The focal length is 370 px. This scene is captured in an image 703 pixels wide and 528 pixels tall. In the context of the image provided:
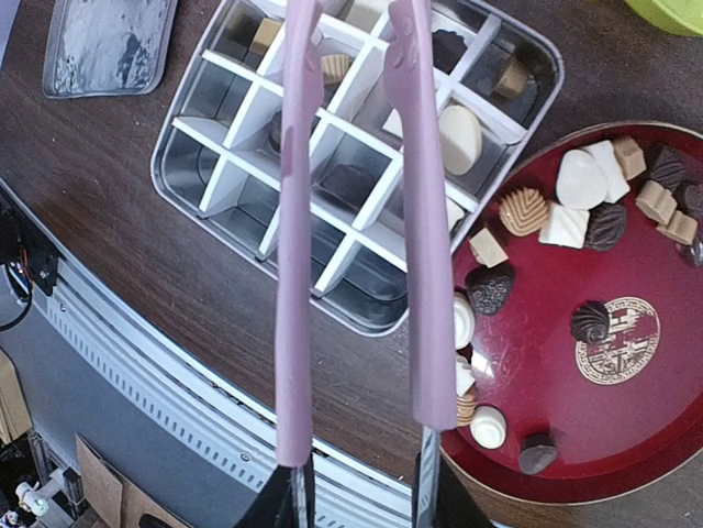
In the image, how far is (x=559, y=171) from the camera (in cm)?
19.1

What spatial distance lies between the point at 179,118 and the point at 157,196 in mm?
102

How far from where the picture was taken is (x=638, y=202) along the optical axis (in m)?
0.18

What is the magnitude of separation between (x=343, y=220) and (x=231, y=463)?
1.004ft

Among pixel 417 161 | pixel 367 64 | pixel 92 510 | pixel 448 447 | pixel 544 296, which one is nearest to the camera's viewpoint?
pixel 417 161

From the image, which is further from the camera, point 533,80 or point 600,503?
point 600,503

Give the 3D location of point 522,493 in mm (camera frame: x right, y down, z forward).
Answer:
(139, 195, 250)

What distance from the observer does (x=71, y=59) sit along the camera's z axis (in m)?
0.26

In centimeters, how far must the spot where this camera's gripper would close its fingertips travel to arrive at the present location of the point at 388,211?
15.1

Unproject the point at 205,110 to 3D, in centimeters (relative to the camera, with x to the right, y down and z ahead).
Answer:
(-10.1, -10.1, 22.2)

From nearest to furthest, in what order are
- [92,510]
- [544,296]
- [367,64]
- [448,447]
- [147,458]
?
[367,64] → [544,296] → [448,447] → [147,458] → [92,510]

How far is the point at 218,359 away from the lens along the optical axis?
1.006ft

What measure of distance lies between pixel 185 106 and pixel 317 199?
106mm

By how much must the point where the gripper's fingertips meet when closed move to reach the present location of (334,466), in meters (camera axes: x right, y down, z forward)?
(-0.023, 0.137, 0.219)

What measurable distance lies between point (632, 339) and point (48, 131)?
1.893ft

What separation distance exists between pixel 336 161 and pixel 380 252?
2.97 inches

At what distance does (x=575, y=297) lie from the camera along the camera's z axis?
0.719ft

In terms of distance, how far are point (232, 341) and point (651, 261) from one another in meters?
0.33

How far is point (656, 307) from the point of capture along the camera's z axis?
205 mm

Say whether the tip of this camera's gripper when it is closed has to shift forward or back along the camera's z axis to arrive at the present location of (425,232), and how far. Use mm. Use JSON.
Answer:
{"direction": "back", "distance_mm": 19}

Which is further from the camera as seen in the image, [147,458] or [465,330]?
[147,458]

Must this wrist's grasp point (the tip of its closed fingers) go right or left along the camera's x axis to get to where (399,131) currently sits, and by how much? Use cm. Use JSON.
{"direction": "right", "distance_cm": 2.0}

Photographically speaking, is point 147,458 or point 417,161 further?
point 147,458

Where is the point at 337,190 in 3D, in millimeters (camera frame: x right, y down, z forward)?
(-11, -39, 205)

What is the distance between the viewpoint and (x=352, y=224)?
19.4cm

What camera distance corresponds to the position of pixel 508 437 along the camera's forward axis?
0.26 metres

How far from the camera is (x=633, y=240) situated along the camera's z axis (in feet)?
0.65
